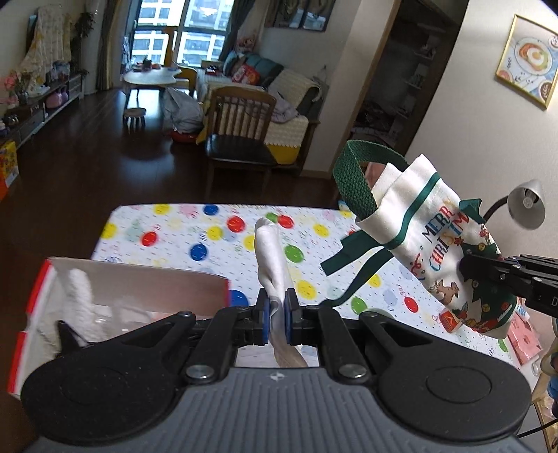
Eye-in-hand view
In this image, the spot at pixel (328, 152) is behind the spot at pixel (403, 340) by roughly 7.2 feet.
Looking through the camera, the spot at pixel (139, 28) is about 9.8 feet away.
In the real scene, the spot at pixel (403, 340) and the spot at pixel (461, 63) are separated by 4.5 feet, point to point.
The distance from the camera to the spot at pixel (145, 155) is 6.6 feet.
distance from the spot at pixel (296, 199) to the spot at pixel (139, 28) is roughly 13.9 feet
